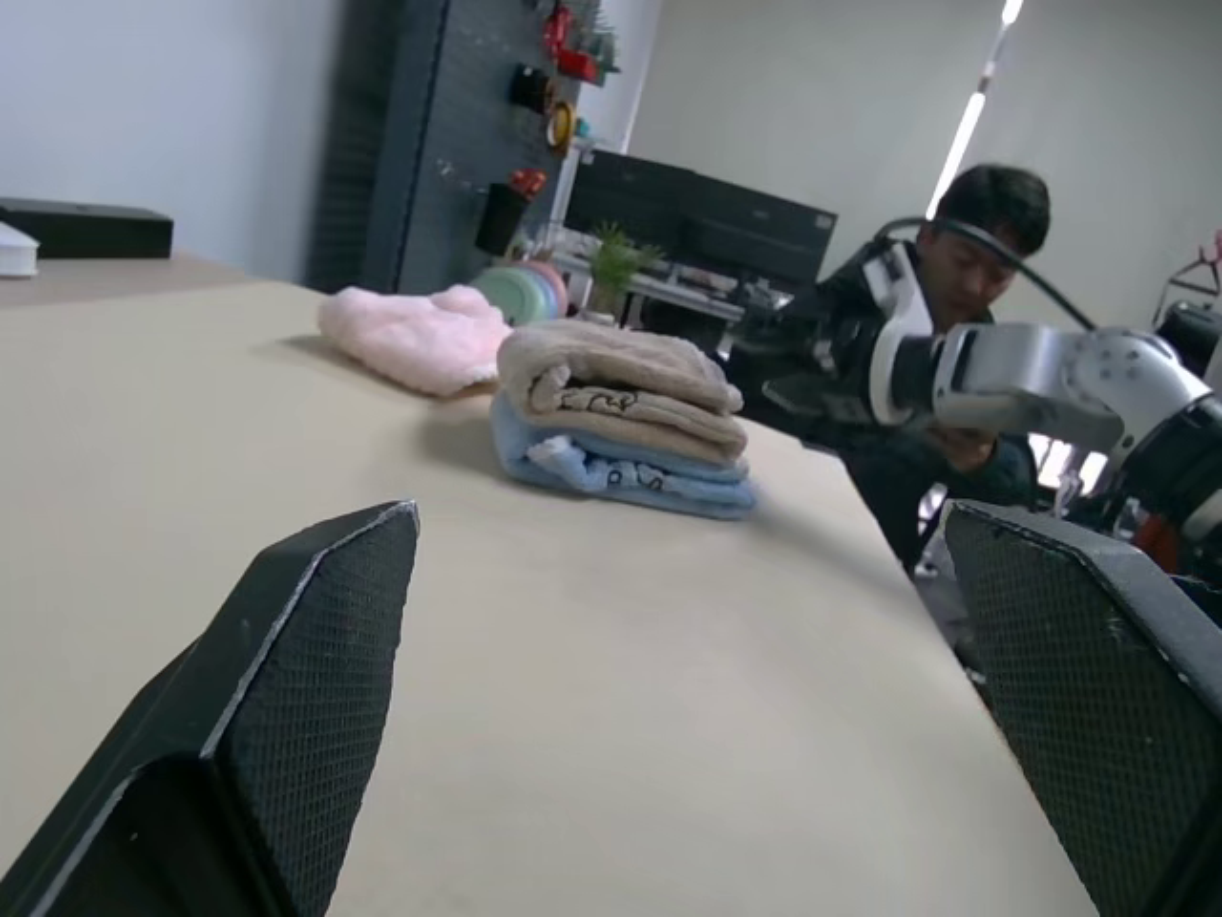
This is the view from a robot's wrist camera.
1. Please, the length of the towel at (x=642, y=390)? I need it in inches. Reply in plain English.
In the real world, the longest dimension of the towel at (x=642, y=390) is about 5.7 in.
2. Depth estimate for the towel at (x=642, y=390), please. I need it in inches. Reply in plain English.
From the lens, the towel at (x=642, y=390) is about 17.5 in away.
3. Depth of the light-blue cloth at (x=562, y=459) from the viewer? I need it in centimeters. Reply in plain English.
The depth of the light-blue cloth at (x=562, y=459) is 41.7 cm.
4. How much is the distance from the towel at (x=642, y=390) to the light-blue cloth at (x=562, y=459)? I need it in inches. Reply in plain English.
The real-world distance between the towel at (x=642, y=390) and the light-blue cloth at (x=562, y=459) is approximately 2.6 in.
